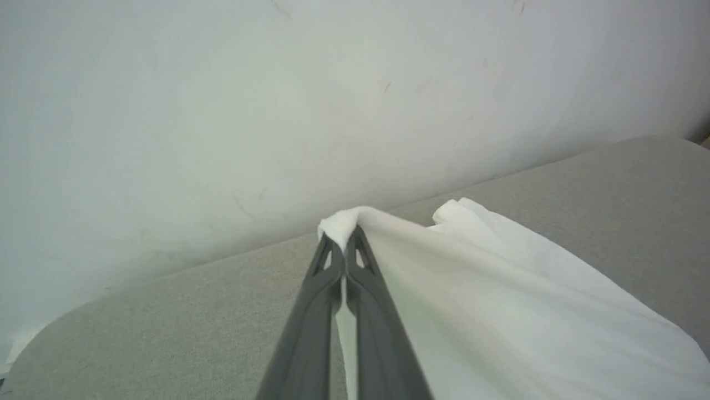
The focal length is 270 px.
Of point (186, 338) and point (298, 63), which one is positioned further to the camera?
point (298, 63)

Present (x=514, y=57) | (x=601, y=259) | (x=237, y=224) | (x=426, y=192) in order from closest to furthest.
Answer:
(x=601, y=259) < (x=514, y=57) < (x=237, y=224) < (x=426, y=192)

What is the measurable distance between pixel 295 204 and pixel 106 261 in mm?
300

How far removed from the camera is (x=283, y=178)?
428 millimetres

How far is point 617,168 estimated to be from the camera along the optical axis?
0.425 meters

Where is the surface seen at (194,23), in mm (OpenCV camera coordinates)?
(-148, -161, 251)

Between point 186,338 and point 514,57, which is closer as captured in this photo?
point 186,338

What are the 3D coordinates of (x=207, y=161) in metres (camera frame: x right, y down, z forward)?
(-0.197, -0.044, 0.370)

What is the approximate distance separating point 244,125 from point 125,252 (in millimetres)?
285

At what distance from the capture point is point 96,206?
1.221ft

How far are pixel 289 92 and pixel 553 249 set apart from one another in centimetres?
35.5

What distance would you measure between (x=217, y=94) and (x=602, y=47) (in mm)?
545

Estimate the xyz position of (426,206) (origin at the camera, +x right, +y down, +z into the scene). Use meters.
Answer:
(0.103, 0.017, 0.380)

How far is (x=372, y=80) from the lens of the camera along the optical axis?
341mm

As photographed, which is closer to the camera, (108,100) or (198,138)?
(108,100)

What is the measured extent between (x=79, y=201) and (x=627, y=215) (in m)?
0.736

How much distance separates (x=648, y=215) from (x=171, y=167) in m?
0.645

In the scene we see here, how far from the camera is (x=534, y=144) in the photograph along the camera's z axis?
1.735 ft

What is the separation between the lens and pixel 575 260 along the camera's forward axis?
296 millimetres

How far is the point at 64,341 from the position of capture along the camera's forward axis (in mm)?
259

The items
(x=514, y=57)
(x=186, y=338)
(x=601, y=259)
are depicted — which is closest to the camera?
(x=186, y=338)

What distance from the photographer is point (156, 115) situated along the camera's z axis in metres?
0.307

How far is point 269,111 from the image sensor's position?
339 mm
